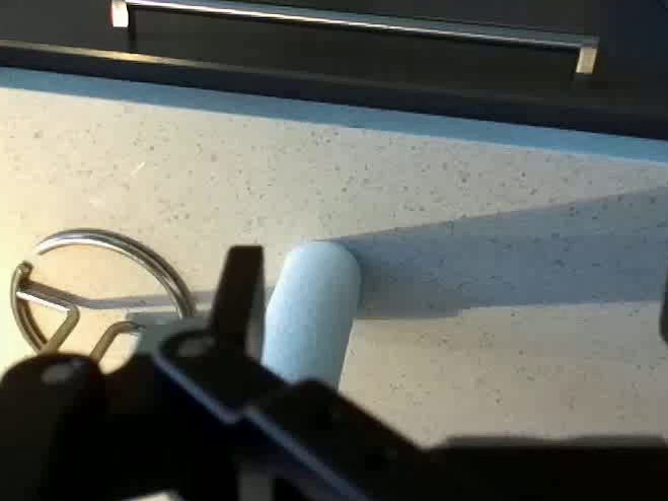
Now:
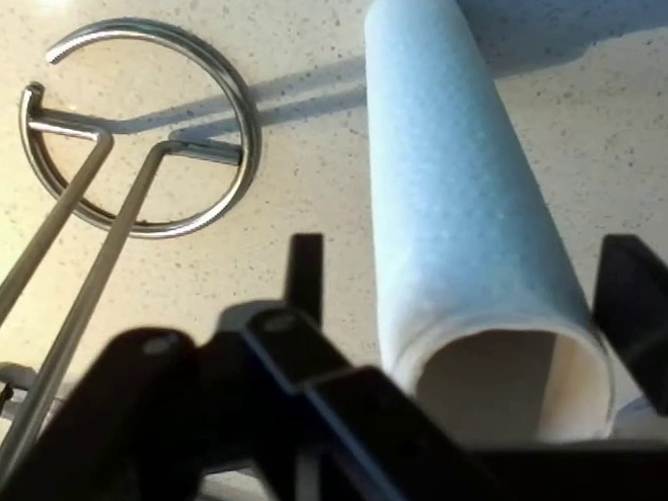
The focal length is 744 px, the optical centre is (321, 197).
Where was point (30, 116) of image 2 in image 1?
[20, 286]
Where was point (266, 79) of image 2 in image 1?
[204, 288]
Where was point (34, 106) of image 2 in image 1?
[24, 279]
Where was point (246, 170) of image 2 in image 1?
hidden
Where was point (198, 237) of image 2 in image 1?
hidden
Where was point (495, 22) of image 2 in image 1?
[387, 279]
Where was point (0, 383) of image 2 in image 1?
out of view
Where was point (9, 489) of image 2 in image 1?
on the gripper
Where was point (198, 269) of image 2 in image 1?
hidden
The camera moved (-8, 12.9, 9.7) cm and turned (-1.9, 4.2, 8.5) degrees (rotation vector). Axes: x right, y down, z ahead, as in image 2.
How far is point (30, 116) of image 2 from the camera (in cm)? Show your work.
Same point in image 1: (20, 286)
Lens distortion: small
Without the rotation = (20, 286) rotated by (1.9, -4.2, -8.5) degrees = (-28, 312)
Shift in y = 312 − 116 = 196 px
Pixels from centre = 312 − 197 = 115 px
Depth = (focal length × move down − pixels from centre × move ahead) / shift = (744 × 12.9 − 115 × 9.7) / 196 = (9597.6 − 1115.5) / 196 = 8482.1 / 196 = 43.3 cm
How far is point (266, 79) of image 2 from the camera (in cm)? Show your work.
Same point in image 1: (204, 288)
Lens distortion: small
Without the rotation = (204, 288) rotated by (1.9, -4.2, -8.5) degrees = (161, 285)
Shift in y = 285 − 79 = 206 px
Pixels from centre = 285 − 197 = 88 px
Depth = (focal length × move down − pixels from centre × move ahead) / shift = (744 × 12.9 − 88 × 9.7) / 206 = (9597.6 − 853.6) / 206 = 8744 / 206 = 42.4 cm
